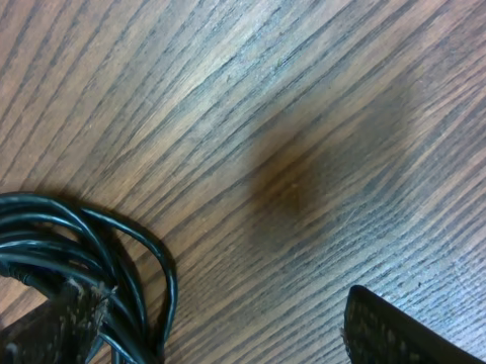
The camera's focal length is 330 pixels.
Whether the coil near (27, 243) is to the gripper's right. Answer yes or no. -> no
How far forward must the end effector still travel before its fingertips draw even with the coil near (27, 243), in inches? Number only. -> 1.3
